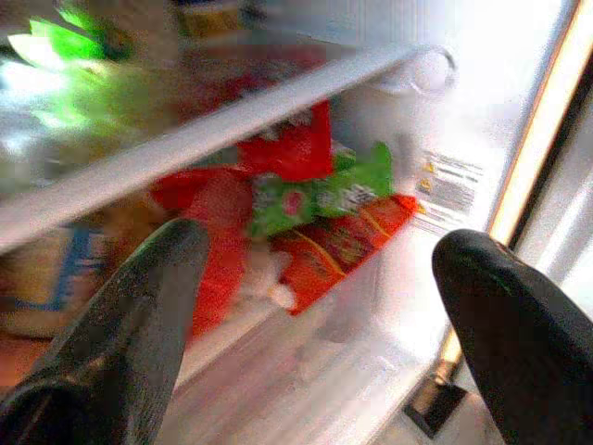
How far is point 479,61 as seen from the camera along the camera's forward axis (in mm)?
314

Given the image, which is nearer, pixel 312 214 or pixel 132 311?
pixel 132 311

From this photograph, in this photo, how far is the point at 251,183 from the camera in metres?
0.341

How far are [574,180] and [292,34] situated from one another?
1.022ft

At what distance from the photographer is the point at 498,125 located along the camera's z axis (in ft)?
1.091

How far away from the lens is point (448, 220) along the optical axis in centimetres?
41.9

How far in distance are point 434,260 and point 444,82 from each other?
0.293 m

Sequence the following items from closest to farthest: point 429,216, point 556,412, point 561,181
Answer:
point 556,412, point 561,181, point 429,216

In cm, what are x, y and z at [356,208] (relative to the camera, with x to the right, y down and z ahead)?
(5.9, -1.4, 39.4)

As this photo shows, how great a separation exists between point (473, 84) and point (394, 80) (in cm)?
7.6

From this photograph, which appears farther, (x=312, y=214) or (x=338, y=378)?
(x=338, y=378)

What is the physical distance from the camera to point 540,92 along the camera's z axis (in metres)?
0.301

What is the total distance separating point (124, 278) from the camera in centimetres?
7.0

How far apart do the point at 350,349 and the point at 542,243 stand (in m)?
0.330

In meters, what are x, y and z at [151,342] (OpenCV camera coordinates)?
(-0.026, 0.021, 0.066)

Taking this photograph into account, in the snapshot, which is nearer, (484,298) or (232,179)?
(484,298)

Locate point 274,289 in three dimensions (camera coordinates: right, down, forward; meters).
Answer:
(-0.024, 0.064, 0.357)

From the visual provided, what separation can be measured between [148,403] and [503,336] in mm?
67

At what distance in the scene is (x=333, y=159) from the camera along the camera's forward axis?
0.379 metres

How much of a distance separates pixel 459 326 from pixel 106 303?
77mm

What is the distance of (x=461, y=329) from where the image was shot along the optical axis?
0.089m

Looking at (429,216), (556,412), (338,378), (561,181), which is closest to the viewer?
(556,412)

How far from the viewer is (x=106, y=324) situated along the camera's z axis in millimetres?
60
